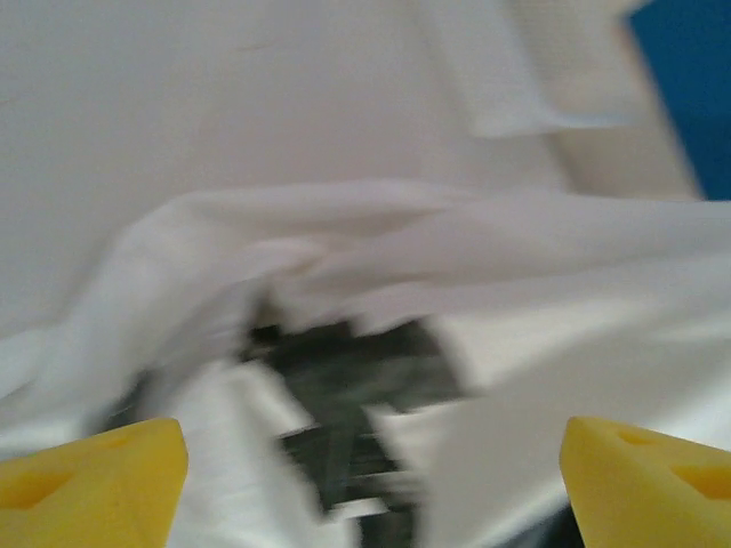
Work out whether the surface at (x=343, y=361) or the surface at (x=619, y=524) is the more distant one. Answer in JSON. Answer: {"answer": "surface at (x=343, y=361)"}
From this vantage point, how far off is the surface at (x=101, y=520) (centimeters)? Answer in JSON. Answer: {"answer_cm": 6.7}
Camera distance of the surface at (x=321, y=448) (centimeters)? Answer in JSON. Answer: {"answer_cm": 18.0}
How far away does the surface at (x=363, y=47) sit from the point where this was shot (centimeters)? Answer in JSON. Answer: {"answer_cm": 46.6}
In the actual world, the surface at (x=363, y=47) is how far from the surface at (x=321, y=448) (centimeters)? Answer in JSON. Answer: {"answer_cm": 41.9}
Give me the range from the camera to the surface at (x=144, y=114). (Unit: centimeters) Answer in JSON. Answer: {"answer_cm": 30.9}
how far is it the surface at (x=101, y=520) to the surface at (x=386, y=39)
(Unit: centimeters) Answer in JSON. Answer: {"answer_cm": 52.1}
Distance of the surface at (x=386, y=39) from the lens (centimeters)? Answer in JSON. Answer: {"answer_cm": 49.2}
